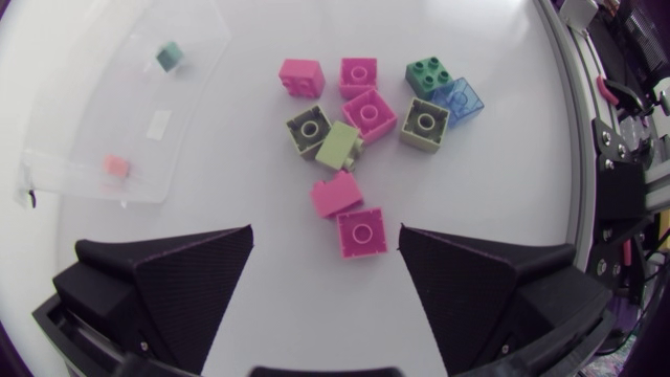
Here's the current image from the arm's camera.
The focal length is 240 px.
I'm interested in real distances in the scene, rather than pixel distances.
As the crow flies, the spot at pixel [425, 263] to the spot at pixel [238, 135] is 19.4 centimetres.
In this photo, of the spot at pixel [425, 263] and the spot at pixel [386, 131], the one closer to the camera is the spot at pixel [425, 263].
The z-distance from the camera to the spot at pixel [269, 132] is 20.9 centimetres.
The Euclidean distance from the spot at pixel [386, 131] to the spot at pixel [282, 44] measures 15.6 centimetres.
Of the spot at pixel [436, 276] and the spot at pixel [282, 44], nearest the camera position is the spot at pixel [436, 276].
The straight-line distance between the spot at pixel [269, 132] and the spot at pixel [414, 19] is 20.2 centimetres.
